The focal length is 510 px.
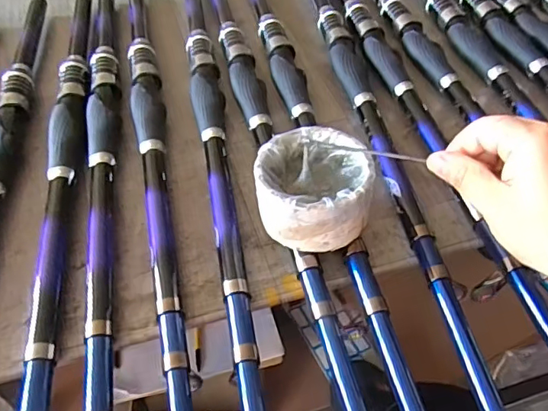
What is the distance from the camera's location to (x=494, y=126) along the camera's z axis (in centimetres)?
29.5

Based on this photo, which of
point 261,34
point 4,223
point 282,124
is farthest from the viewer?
point 261,34

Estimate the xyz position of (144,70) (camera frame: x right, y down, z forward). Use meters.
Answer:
(-0.132, -0.137, 0.536)

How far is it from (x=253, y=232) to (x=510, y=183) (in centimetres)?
19.8

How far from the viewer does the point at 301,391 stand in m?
1.039

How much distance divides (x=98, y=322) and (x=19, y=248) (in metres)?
0.124

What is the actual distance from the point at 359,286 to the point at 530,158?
0.139 meters

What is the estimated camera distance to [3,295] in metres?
0.379

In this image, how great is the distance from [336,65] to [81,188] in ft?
0.914

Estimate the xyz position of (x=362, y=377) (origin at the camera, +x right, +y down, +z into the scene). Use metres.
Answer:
(0.147, 0.286, 0.830)

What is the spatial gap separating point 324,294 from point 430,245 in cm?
9.0

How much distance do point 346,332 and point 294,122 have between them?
0.667m

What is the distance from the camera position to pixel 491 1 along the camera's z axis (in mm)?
609

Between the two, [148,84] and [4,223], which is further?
[148,84]

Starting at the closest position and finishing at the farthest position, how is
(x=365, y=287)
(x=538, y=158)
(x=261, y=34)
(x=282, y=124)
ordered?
(x=538, y=158) < (x=365, y=287) < (x=282, y=124) < (x=261, y=34)

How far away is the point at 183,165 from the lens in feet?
1.534

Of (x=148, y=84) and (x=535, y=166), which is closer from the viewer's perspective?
(x=535, y=166)

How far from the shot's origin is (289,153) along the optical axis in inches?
14.91

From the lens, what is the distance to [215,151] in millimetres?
454

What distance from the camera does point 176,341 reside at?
12.96 inches

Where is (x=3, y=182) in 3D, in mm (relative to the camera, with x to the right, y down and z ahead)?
(-229, -19, 443)

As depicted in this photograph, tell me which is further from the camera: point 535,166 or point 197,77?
point 197,77

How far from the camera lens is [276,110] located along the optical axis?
52.2 cm
